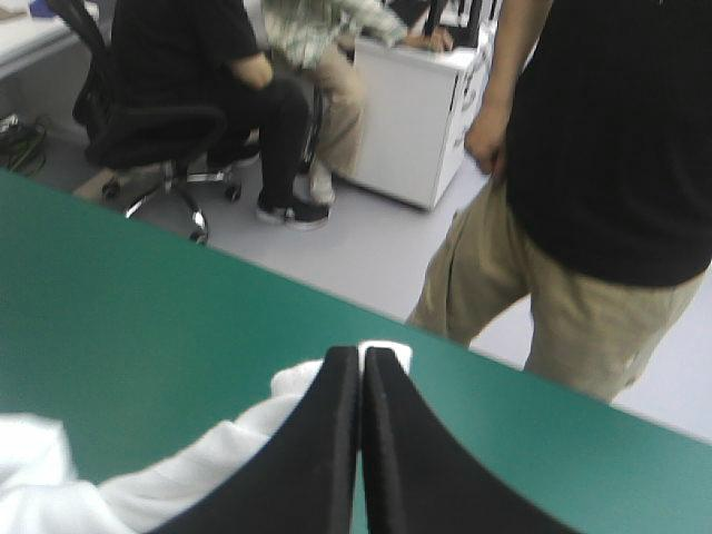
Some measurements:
Question: Out of pixel (656, 35) and pixel (444, 157), which is closer in? Tell me briefly.
Answer: Pixel (656, 35), it seems.

Question: depth of pixel (632, 170)
Tell me briefly.
Answer: 0.7 m.

Question: Give me the range from the camera to pixel (451, 21). Tell me briefly.
Answer: Somewhere near 2.0 m.

Question: From the camera, how far is pixel (466, 162)? Tell me briefly.
Answer: Maybe 2.6 m.

